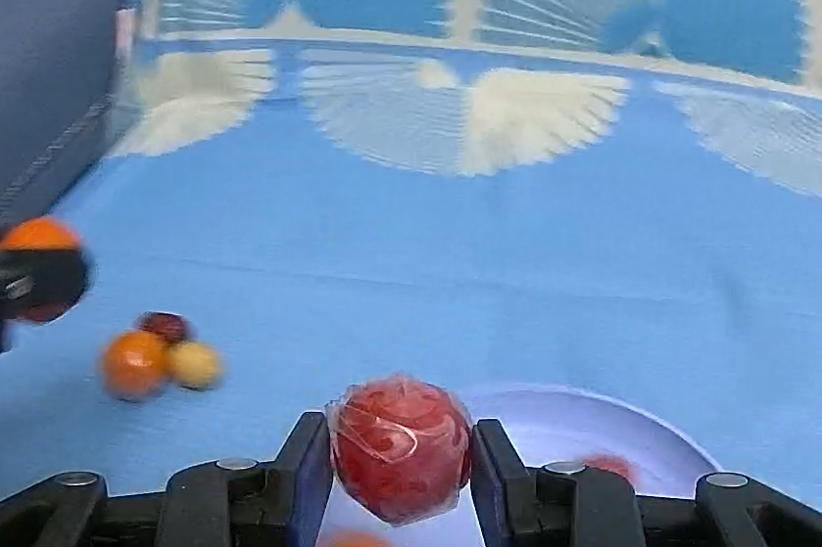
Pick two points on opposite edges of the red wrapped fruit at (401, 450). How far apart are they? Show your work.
Real span ~ 2.9 cm
Edge pixels: (401, 376), (401, 524)
Span in pixels = 524 - 376 = 148 px
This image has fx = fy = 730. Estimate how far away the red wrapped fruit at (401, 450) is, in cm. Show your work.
Distance from the camera = focal length * real span / span in pixels = 730 * 2.9 / 148 = 14.3 cm
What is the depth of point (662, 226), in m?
0.454
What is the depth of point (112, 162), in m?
0.588
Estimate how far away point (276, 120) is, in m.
0.605
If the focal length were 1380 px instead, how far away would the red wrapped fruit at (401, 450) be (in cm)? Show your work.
Distance from the camera = focal length * real span / span in pixels = 1380 * 2.9 / 148 = 27.0 cm
